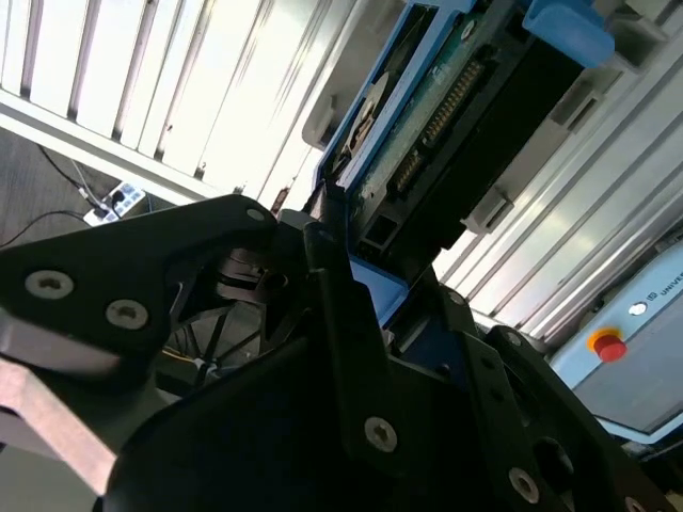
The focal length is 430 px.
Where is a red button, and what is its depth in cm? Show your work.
Location: (610, 349)
Edge pixels: (602, 336), (617, 359)
Apparent span = √((617 - 602)² + (359 - 336)²) = 27 px
Actual span ≈ 2.9 cm
Distance from the camera = focal length × actual span / apparent span = 430 × 2.9 / 27 = 46.2 cm
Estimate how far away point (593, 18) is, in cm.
9.2
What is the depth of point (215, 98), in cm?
37.0
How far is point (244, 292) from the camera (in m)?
0.107
